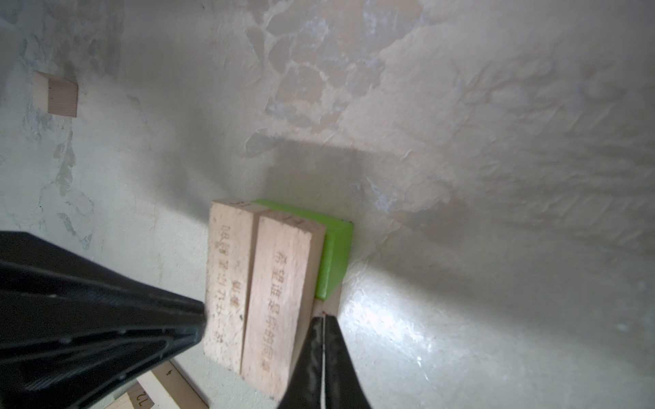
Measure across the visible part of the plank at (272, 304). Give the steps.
Physical span ≈ 2.7 cm
Endpoints: (250, 301), (311, 311)
Apparent span = √((311 - 250)² + (311 - 301)²) = 62 px
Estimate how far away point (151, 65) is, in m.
0.175
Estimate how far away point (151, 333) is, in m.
0.099
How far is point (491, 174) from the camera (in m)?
0.098
